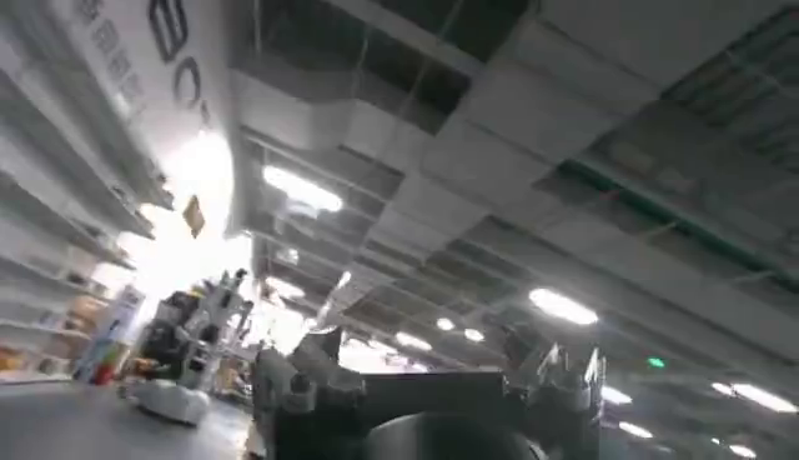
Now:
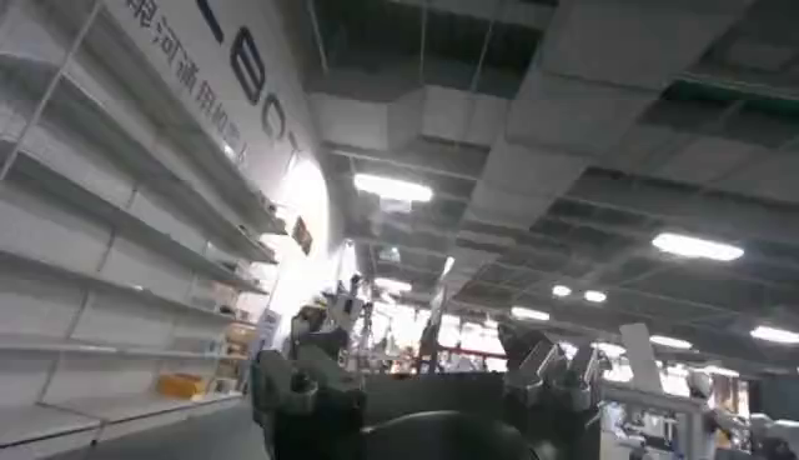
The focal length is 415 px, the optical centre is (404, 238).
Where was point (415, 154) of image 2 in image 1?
[332, 162]
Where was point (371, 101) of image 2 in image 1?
[298, 98]
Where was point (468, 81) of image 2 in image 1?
[397, 107]
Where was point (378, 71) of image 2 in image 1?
[312, 71]
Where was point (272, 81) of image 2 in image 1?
[194, 45]
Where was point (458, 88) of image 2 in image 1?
[387, 110]
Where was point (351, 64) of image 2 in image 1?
[286, 55]
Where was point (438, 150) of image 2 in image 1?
[356, 164]
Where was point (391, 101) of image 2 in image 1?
[318, 104]
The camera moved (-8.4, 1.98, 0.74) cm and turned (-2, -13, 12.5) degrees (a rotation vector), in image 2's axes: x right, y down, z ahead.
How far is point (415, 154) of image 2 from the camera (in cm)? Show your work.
In image 1: (332, 162)
Lens distortion: small
With the camera's turn undone = (332, 162) rotated by (2, 13, -12.5) degrees = (410, 156)
Parallax in x = 410 - 415 = -5 px, too small to triangulate
Estimated depth ≈ 627.2 cm
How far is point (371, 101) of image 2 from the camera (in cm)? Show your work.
In image 1: (298, 98)
Lens distortion: small
With the camera's turn undone = (298, 98) rotated by (2, 13, -12.5) degrees = (365, 103)
Parallax in x = 365 - 371 = -6 px, too small to triangulate
Estimated depth ≈ 484.9 cm
